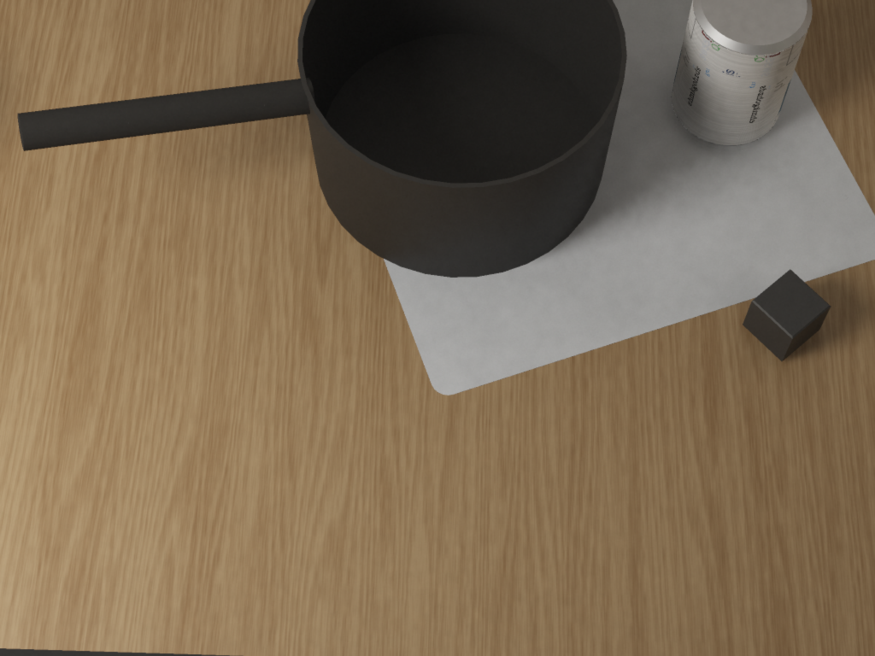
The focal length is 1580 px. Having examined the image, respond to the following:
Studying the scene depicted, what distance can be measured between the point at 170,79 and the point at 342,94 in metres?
0.12

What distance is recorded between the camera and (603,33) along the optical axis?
1.00 metres

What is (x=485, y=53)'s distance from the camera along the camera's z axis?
109.3 centimetres

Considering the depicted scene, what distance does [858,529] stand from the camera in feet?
3.09

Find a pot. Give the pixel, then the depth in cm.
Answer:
[424,122], 106.7 cm

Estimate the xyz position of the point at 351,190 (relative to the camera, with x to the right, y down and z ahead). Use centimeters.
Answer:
(-5.3, -8.4, 97.1)

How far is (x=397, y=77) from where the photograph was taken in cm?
108.4

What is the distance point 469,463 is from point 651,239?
0.20m

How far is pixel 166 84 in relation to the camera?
3.564ft

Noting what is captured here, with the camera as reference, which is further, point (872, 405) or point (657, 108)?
point (657, 108)

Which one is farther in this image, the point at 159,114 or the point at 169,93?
the point at 169,93

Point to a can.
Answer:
(737, 67)

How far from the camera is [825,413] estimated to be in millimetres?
977

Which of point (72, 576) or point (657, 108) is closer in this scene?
point (72, 576)

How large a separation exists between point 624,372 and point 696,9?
23.0 centimetres

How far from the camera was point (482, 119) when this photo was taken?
3.505 ft

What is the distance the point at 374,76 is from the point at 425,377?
0.23 m

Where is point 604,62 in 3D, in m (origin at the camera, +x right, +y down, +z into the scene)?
(0.107, -0.170, 1.014)

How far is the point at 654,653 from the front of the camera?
0.91m
